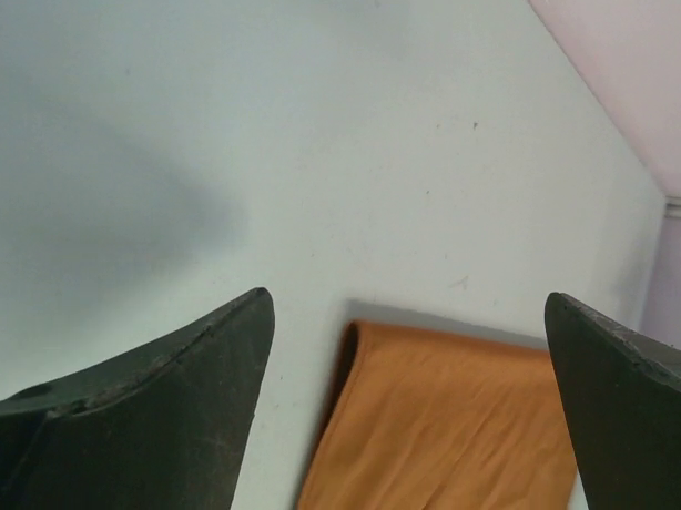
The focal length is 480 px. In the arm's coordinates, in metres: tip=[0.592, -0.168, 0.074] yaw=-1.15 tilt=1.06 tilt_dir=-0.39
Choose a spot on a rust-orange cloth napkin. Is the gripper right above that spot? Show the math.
Rust-orange cloth napkin: pixel (445, 435)
Where the gripper would land: (295, 273)
Offset right in the picture ≈ 0.108 m
Offset up in the picture ≈ -0.131 m
Picture right, in the arm's axes = (cos(yaw), sin(yaw)) = (cos(-1.15), sin(-1.15)) = (0.408, -0.913)
Picture up, in the arm's axes = (-sin(yaw), cos(yaw)) = (0.913, 0.408)
Move = offset right × picture right + offset up × picture up = 0.108 × (0.408, -0.913) + (-0.131) × (0.913, 0.408) = (-0.076, -0.152) m
New position = tip + move = (0.592, -0.168) + (-0.076, -0.152) = (0.516, -0.320) m
Length of the move = √((-0.076)² + (-0.152)²) = 0.170 m
Lined up (within 0.02 m)? 0.170 ≥ 0.02, so no
